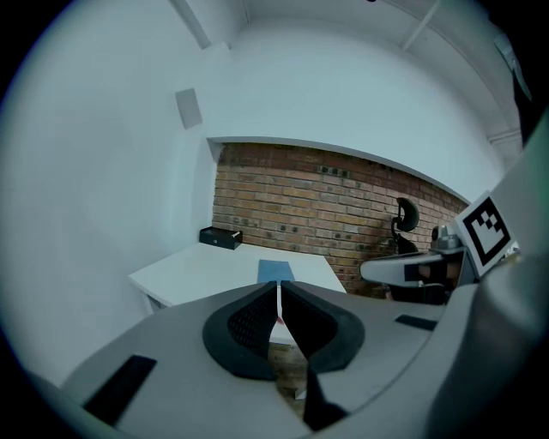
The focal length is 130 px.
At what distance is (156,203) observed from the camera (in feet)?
1.793

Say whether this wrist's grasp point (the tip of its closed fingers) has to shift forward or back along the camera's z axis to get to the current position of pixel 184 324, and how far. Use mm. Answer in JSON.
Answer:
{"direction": "back", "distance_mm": 69}

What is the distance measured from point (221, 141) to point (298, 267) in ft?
2.927

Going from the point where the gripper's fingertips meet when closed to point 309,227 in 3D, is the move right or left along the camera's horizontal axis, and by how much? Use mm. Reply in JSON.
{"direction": "right", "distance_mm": 203}

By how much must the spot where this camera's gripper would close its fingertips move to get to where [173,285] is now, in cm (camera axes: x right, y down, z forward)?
(-35.6, 17.4, 23.2)

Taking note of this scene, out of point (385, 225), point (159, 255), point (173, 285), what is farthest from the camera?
point (385, 225)

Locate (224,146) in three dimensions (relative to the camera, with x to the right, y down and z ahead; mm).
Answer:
(-371, -513, 817)

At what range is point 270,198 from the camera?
825 millimetres

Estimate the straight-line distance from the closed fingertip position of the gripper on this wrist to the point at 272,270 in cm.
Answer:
49.3

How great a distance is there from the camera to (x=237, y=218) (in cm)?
85.5

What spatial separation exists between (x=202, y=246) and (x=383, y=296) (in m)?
1.436

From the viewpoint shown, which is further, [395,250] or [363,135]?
[395,250]

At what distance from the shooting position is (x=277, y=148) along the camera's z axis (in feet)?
2.589

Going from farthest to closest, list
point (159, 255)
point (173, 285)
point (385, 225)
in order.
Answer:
point (385, 225), point (159, 255), point (173, 285)

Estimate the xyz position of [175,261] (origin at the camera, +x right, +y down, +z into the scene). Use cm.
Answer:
(-44.8, 19.4, 47.4)

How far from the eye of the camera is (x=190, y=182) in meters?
0.648

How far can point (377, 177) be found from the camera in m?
0.746

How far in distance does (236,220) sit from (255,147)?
51.6 centimetres

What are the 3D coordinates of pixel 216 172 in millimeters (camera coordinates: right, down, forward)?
(-423, -321, 841)

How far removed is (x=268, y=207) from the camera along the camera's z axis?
0.832 meters

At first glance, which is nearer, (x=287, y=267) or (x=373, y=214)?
(x=287, y=267)

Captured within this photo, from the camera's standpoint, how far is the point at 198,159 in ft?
2.151

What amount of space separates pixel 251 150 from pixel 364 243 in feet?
3.273

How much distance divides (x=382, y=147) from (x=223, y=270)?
1.069 m

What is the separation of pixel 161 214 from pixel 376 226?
1357 mm

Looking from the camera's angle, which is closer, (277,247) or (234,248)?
(234,248)

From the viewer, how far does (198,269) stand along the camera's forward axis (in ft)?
1.539
